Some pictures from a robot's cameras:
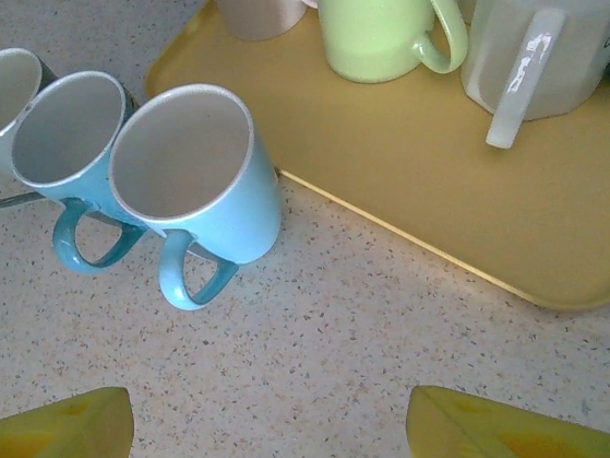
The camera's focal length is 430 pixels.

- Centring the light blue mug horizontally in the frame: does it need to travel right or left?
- Right.
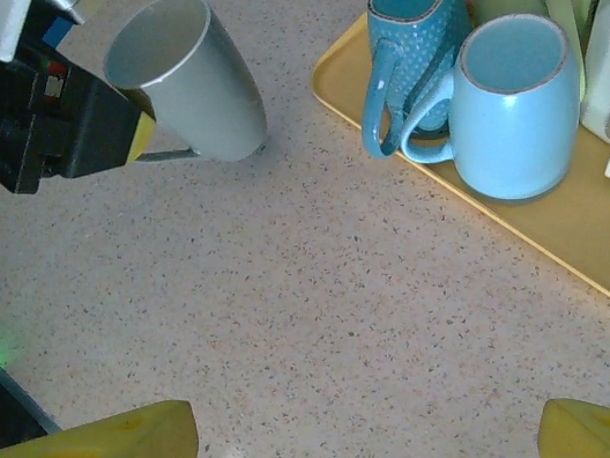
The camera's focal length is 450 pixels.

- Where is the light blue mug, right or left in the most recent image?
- Right.
